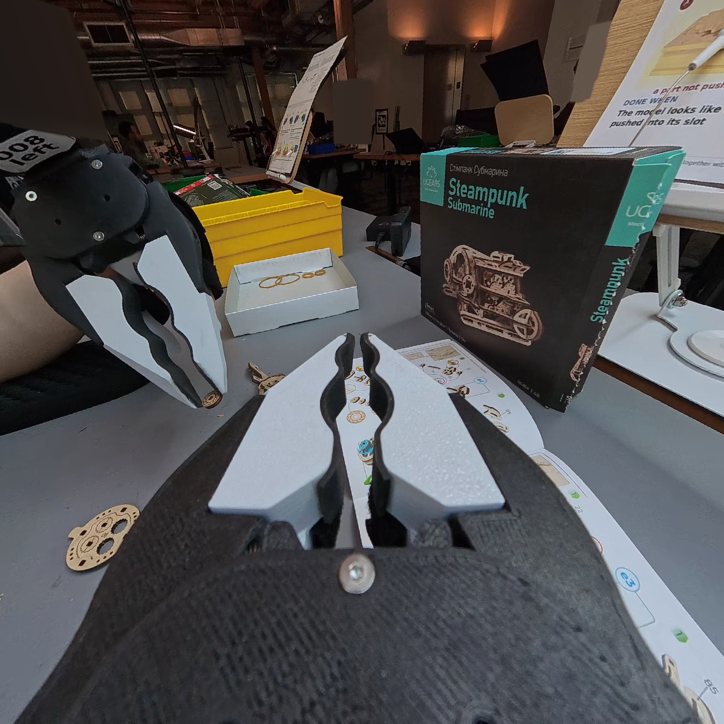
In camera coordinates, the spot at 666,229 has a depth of 24.5 cm.
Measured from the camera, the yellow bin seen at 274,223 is 50.1 cm away.
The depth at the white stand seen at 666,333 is 30.2 cm.
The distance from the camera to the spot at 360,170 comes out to 393.8 cm.
